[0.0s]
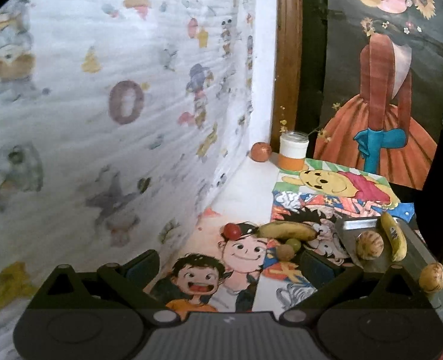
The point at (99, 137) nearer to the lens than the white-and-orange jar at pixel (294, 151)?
Yes.
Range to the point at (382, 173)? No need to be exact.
Around 80 cm.
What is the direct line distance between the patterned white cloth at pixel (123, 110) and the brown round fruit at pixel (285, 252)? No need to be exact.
Around 29 cm.
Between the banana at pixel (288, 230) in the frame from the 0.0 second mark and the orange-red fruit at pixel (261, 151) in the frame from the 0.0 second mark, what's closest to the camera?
The banana.
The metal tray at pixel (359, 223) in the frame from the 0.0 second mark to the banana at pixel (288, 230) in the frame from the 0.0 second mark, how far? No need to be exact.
Around 18 cm.
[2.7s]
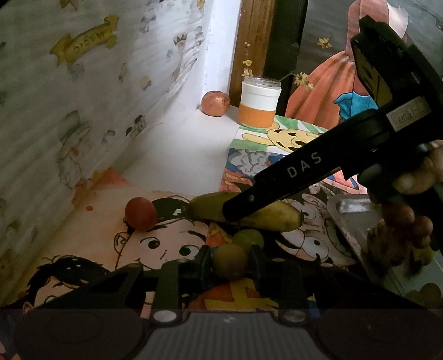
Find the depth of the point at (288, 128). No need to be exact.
Around 49 cm.
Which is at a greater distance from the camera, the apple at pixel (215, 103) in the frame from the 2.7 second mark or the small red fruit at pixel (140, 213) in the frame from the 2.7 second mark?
The apple.
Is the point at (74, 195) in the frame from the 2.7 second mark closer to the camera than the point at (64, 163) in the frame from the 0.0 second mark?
No.
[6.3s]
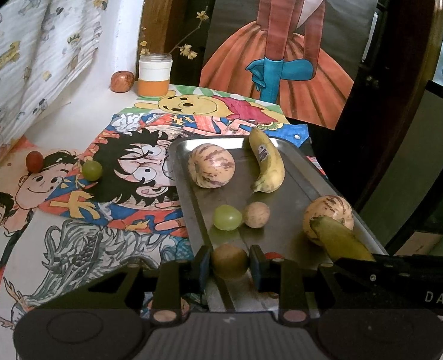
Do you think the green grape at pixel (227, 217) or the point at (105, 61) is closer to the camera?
The green grape at pixel (227, 217).
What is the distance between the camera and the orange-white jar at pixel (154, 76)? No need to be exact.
Around 48 cm.
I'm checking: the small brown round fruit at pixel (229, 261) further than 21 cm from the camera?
No.
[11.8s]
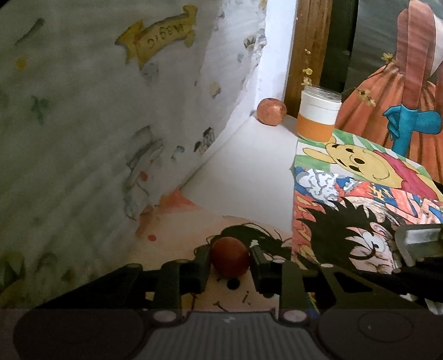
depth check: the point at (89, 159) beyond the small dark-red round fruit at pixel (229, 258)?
No.
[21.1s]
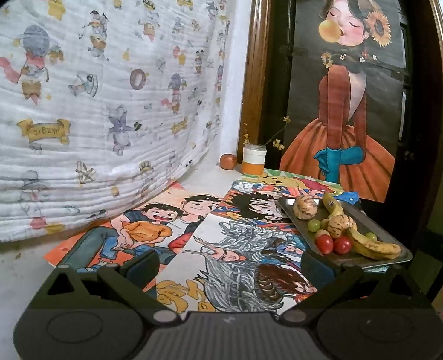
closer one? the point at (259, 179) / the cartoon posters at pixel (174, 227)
The cartoon posters at pixel (174, 227).
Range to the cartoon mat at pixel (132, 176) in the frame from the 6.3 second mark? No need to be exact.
Around 26 cm.
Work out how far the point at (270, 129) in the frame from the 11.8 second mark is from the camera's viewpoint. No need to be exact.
Around 45 cm.
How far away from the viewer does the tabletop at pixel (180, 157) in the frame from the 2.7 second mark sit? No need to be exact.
Around 31 cm.
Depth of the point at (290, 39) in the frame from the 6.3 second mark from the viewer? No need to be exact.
Around 67 cm.
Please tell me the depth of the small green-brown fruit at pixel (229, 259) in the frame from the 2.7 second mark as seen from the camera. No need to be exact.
Around 14 cm.
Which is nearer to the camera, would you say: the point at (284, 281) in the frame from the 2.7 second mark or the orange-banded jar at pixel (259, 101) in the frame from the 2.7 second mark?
The point at (284, 281) in the frame from the 2.7 second mark.
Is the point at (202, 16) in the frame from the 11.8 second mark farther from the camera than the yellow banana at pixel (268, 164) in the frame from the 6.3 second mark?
No.
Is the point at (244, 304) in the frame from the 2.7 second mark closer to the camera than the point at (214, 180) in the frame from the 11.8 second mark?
Yes.
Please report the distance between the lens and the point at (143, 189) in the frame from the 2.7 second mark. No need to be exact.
Around 24 cm.
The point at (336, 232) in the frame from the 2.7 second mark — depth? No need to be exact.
Around 22 cm.
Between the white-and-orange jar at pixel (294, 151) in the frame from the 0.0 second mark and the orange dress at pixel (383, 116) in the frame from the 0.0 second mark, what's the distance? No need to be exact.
Around 51 cm.
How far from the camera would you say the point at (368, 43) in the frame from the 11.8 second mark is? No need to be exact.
Around 49 cm.
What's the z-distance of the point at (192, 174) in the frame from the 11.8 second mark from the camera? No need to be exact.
Around 27 cm.
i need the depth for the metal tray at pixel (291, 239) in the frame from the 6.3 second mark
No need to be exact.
Around 22 cm.
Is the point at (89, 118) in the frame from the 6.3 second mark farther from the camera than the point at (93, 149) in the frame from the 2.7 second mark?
Yes.
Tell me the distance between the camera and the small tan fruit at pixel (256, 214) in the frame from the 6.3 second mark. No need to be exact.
Around 21 cm.
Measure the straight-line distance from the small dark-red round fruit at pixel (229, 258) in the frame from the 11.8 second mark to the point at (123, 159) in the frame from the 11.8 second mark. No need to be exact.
Around 9 cm.
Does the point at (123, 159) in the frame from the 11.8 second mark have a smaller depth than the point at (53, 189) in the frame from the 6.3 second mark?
Yes.
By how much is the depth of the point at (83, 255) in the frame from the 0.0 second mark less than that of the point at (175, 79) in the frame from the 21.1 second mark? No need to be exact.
28 cm.
